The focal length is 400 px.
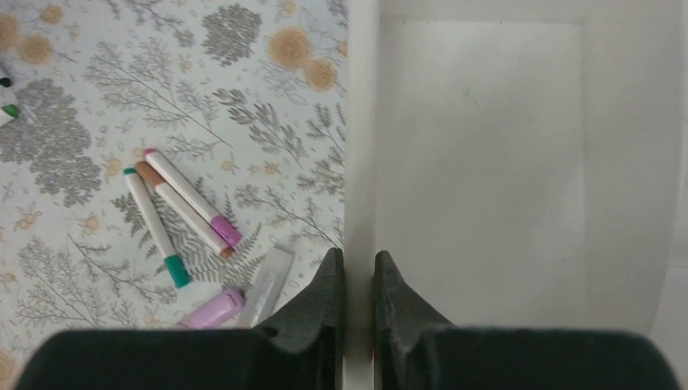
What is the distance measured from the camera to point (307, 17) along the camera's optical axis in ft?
1.295

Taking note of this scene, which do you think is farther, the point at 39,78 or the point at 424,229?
the point at 39,78

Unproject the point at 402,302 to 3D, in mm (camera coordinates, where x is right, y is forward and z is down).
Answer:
(14, 91, 25)

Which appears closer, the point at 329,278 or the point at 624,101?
the point at 329,278

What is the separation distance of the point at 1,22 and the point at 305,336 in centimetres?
51.2

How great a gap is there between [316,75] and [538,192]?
0.242 meters

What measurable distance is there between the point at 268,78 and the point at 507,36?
232 mm

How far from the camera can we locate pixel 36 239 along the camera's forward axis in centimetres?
38.9

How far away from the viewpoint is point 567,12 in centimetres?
22.9

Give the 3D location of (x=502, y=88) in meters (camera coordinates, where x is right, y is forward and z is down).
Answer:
(0.092, 0.229, -0.062)

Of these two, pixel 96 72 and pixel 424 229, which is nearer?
pixel 424 229

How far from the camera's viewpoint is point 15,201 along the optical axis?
1.292 feet

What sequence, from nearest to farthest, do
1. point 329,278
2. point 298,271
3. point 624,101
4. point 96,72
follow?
point 329,278 → point 624,101 → point 298,271 → point 96,72

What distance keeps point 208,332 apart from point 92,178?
42.7 cm

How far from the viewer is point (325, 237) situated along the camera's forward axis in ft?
1.225

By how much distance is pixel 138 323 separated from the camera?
37.6 cm

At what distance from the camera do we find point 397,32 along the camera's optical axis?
23.3cm

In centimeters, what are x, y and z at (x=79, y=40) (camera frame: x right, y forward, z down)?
(-25.9, 40.5, -15.2)

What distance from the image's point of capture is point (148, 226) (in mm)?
373

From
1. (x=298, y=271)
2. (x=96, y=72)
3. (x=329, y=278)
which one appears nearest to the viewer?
(x=329, y=278)

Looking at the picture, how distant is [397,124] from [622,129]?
5.03 inches

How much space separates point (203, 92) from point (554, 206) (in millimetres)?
325

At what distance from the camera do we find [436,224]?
0.226 m
